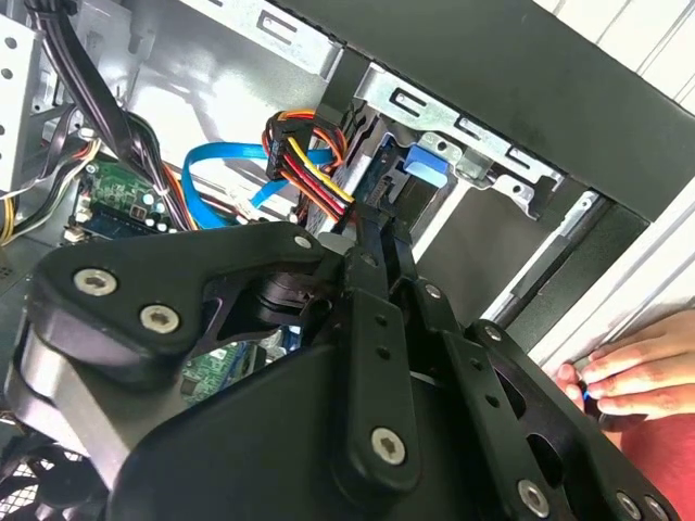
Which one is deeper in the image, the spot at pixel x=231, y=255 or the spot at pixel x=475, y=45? spot at pixel x=475, y=45
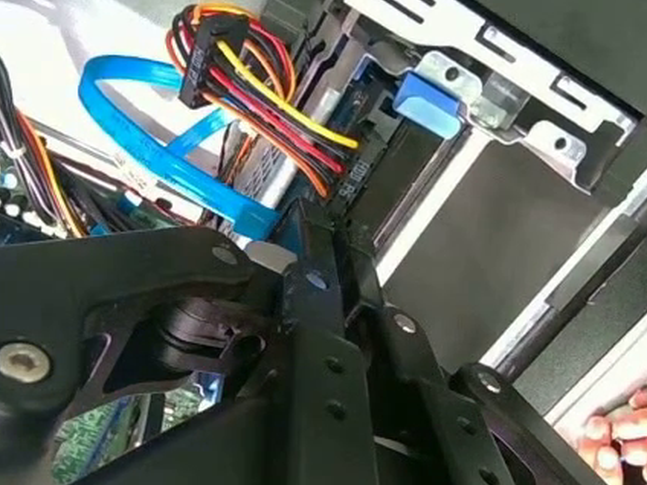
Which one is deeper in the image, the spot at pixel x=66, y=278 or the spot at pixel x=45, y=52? spot at pixel x=45, y=52
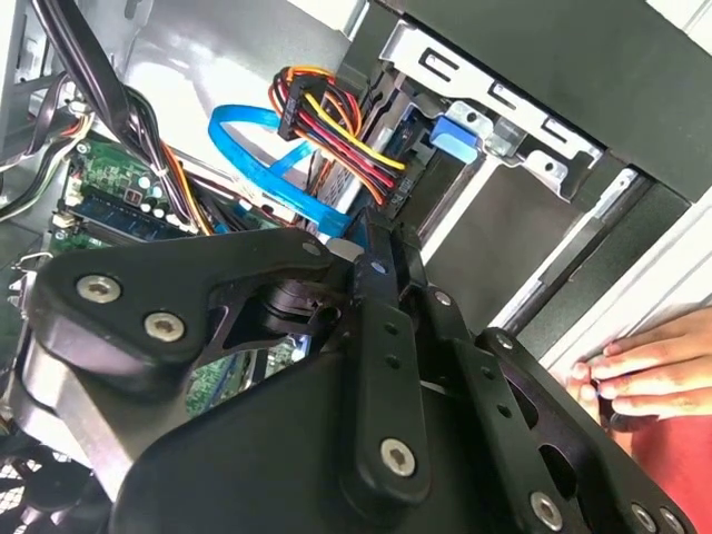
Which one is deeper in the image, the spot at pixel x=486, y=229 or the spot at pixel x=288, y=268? spot at pixel x=486, y=229
